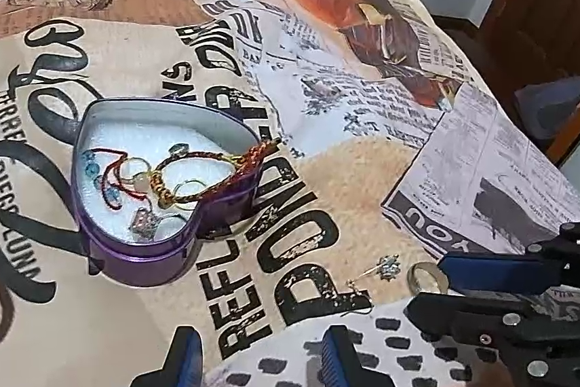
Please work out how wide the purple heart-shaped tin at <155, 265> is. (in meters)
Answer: The width of the purple heart-shaped tin at <155, 265> is 0.092 meters.
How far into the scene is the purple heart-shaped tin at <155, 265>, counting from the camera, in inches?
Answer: The z-distance from the camera to the purple heart-shaped tin at <155, 265> is 7.1 inches.
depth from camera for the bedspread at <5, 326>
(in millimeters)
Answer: The camera is separated from the bedspread at <5, 326> by 154 millimeters.
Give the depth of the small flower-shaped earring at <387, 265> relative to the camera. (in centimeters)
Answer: Relative to the camera, the small flower-shaped earring at <387, 265> sits at a depth of 18.3 centimeters.
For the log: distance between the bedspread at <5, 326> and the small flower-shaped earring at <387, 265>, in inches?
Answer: The bedspread at <5, 326> and the small flower-shaped earring at <387, 265> sit about 6.8 inches from each other.
